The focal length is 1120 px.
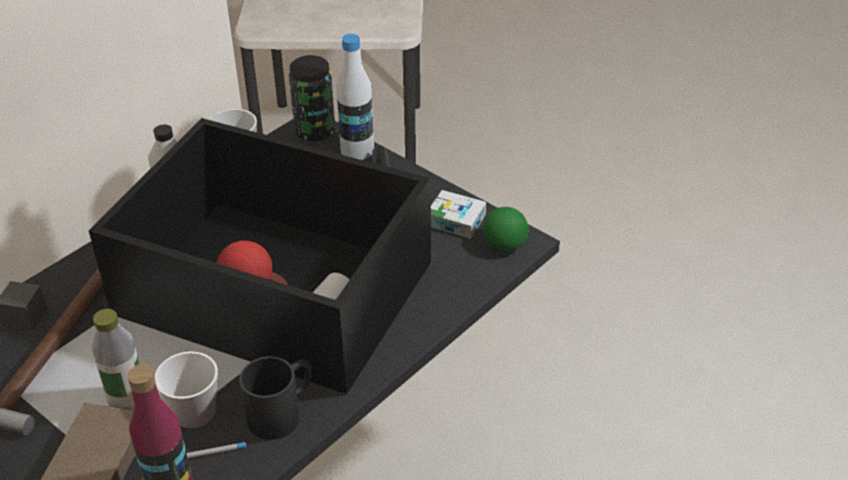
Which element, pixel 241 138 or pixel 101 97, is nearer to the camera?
pixel 241 138

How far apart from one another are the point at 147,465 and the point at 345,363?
30.5 centimetres

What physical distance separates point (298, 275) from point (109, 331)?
0.368 metres

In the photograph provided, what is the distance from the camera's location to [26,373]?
1.592m

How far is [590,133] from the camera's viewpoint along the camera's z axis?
10.125 ft

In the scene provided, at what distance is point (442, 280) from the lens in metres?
1.762

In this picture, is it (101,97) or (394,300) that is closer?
(394,300)

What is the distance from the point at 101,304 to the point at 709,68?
217.0 cm

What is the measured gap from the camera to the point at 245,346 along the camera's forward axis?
1614 mm

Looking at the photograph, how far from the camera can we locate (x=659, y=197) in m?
2.876

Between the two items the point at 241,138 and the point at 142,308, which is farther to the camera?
the point at 241,138

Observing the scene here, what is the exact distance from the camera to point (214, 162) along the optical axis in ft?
6.021

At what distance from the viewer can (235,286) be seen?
1535 mm

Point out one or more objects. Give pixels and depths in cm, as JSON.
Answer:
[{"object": "box", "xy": [457, 214], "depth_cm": 183.4}, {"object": "ball", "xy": [505, 229], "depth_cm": 176.1}]

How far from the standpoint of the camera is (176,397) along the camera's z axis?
148.3 centimetres

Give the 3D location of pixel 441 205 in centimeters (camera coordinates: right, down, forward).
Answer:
(2.9, -5.7, 185.2)

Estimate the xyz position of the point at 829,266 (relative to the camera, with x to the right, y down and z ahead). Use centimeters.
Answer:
(96.6, 6.3, 267.6)

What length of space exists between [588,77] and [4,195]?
1850mm
